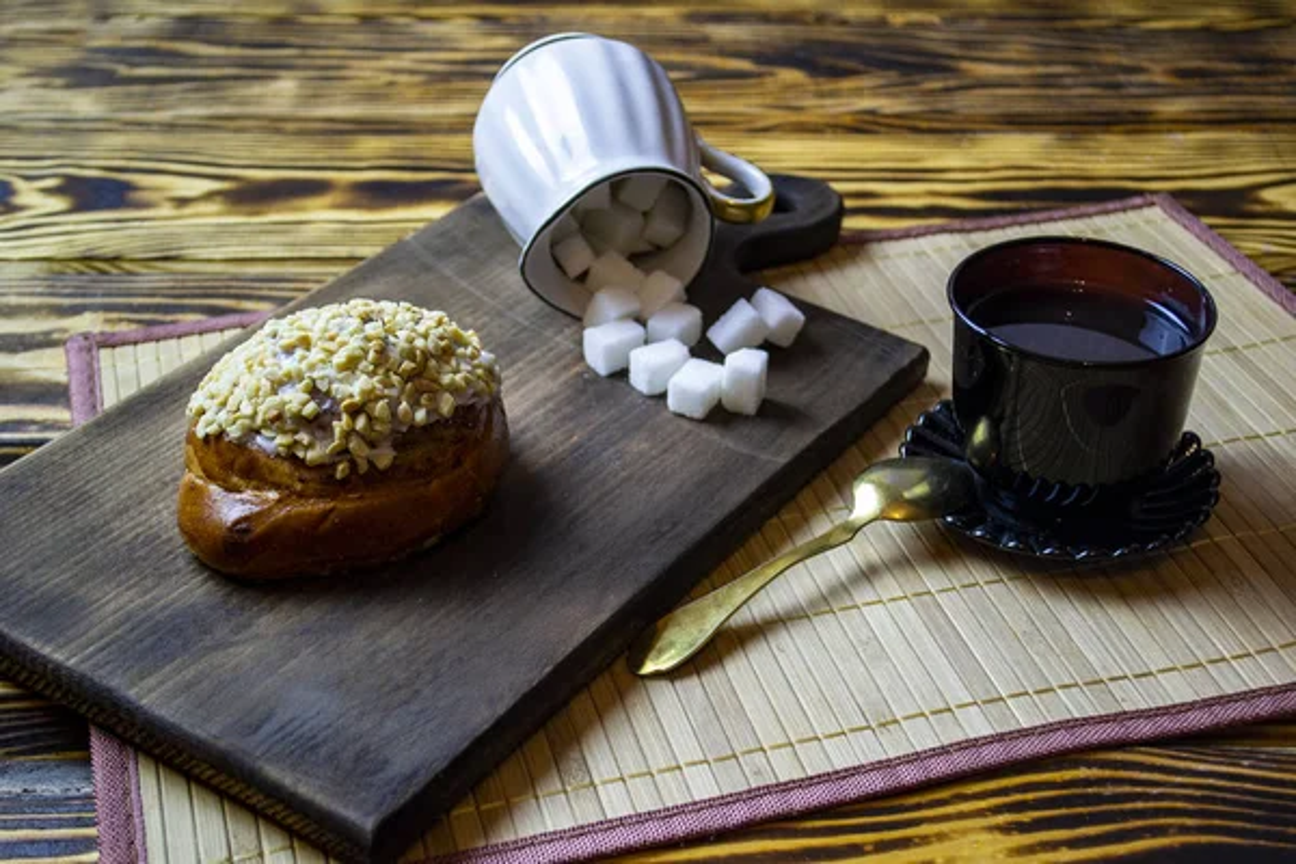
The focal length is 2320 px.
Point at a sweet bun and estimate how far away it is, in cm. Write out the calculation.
Position in the image: (340, 443)
Opposite edges: (180, 513), (495, 370)
Size in pixels = √((495 - 180)² + (513 - 370)²) = 346 px
Real size ≈ 10.3 cm
Distance from the camera = focal length × real size / size in pixels = 2320 × 10.3 / 346 = 69.1 cm
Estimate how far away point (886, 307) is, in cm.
85.0
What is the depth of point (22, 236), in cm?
89.2
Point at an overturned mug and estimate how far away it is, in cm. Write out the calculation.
Position in the image: (597, 145)
Opposite edges: (482, 102), (754, 221)
Size in pixels = √((754 - 482)² + (221 - 102)²) = 297 px
Real size ≈ 10.3 cm
Distance from the camera = focal length × real size / size in pixels = 2320 × 10.3 / 297 = 80.5 cm
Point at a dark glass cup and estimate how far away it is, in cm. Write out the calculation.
Position in the image: (1074, 361)
Opposite edges: (973, 465), (1169, 262)
Size in pixels = √((1169 - 973)² + (465 - 262)²) = 282 px
Real size ≈ 8.6 cm
Distance from the camera = focal length × real size / size in pixels = 2320 × 8.6 / 282 = 70.8 cm
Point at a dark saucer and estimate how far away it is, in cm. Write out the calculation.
Position in the image: (1078, 504)
Opposite edges: (901, 454), (1208, 517)
Size in pixels = √((1208 - 901)² + (517 - 454)²) = 313 px
Real size ≈ 9.6 cm
Distance from the camera = focal length × real size / size in pixels = 2320 × 9.6 / 313 = 71.2 cm
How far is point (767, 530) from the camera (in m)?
0.738
